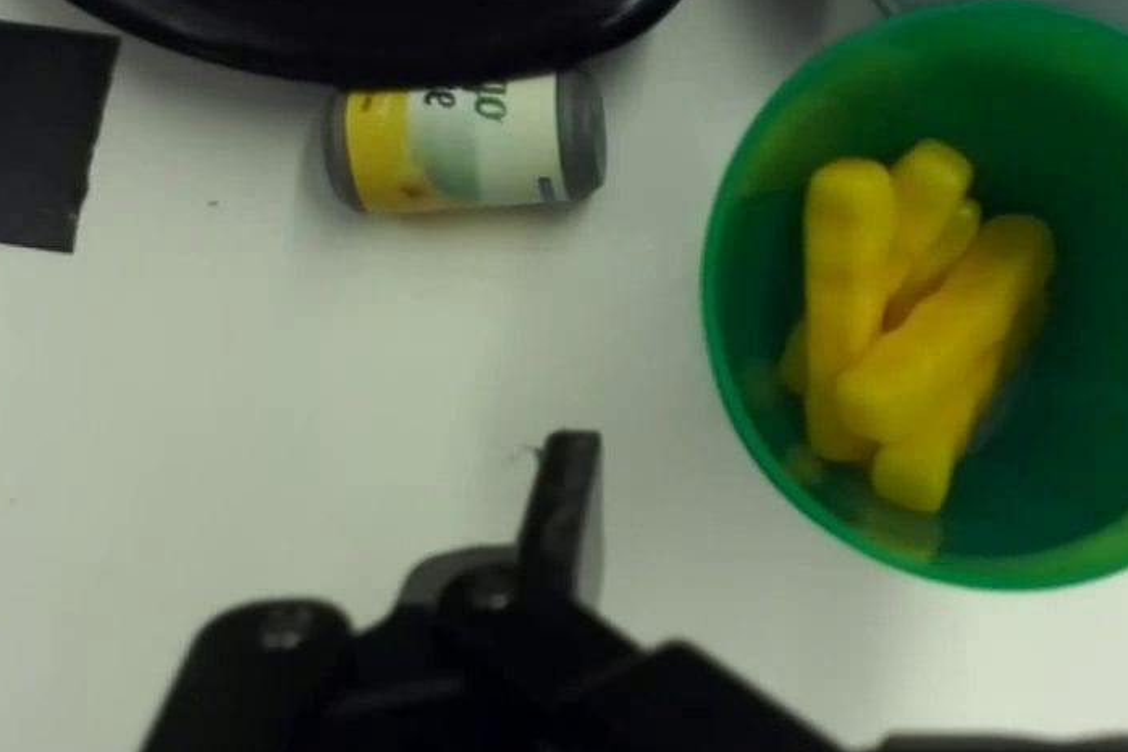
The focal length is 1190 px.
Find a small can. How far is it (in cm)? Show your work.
Location: (492, 144)
Edge pixels: (327, 161), (605, 133)
Apparent span = sqrt((605 - 327)^2 + (161 - 133)^2) = 279 px
Physical span: about 5.5 cm
Distance = focal length * physical span / apparent span = 1190 * 5.5 / 279 = 23.5 cm
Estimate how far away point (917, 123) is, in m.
0.181
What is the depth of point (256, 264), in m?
0.256
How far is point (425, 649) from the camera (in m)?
0.112
